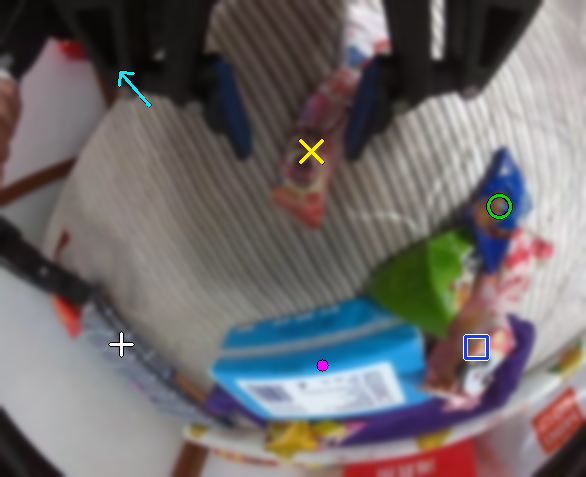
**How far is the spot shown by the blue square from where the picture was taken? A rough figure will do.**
98 mm

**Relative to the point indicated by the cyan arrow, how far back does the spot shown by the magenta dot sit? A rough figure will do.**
84 mm

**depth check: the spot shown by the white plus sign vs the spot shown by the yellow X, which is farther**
the spot shown by the white plus sign

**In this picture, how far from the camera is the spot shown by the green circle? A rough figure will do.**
100 mm

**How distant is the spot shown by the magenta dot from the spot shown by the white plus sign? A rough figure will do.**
283 mm

